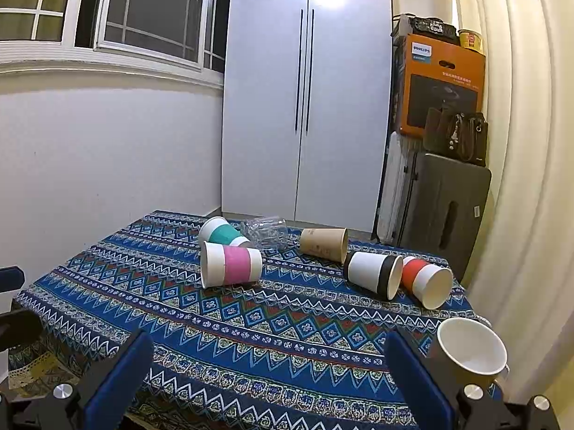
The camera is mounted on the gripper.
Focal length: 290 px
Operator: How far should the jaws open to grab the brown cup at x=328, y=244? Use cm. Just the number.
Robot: 5.8
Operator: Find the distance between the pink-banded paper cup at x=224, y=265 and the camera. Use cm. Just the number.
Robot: 43.4
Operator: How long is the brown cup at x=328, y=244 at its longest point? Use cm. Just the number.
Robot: 9.3
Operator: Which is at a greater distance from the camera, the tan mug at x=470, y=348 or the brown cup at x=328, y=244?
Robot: brown cup
